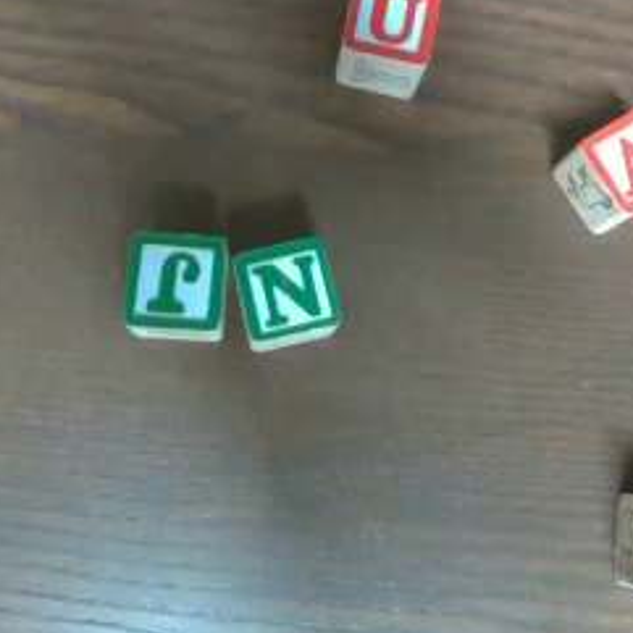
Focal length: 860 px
1. Versus the green-lettered cube at (177, 261), is the red-lettered cube at (621, 172) further right or further left in the image?
A) right
B) left
A)
2. Does the green-lettered cube at (177, 261) measure wider than 60 mm?
A) Yes
B) No
B)
